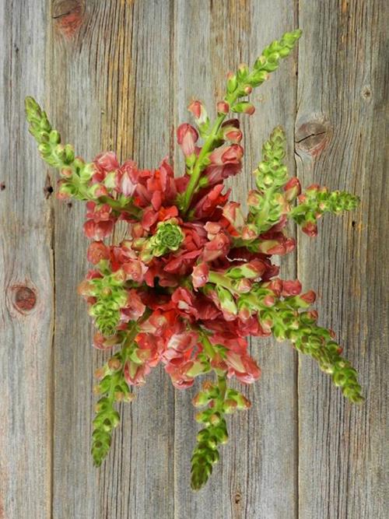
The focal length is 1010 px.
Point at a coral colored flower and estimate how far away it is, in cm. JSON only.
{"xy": [210, 202], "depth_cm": 79.3}
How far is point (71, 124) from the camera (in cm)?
101.6
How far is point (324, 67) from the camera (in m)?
0.985
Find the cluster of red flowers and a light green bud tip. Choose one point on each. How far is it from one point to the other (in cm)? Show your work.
Cluster of red flowers: pixel (194, 261), depth ≈ 78.7 cm
Light green bud tip: pixel (166, 237), depth ≈ 74.6 cm
Difference in the image plane ≈ 2.7 cm
Depth difference = 78.7 - 74.6 = 4.1 cm
Total distance = √(difference in the image plane² + depth difference²) = √(2.7² + 4.1²) = 4.9 cm
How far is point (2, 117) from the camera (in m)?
1.030
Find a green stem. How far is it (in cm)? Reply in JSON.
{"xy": [204, 154], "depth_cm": 78.2}
